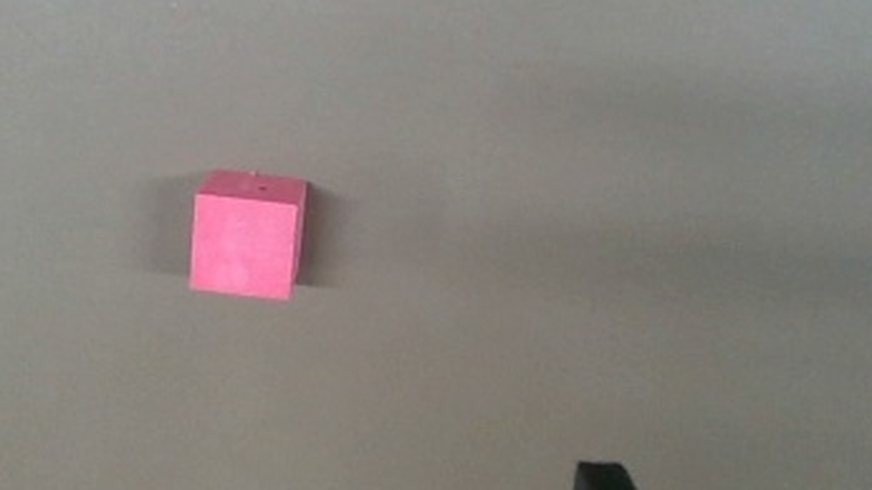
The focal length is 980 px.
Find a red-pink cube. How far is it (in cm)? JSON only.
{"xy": [246, 213], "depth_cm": 57.2}
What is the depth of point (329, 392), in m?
0.651
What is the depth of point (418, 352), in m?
0.643
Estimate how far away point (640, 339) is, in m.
0.634
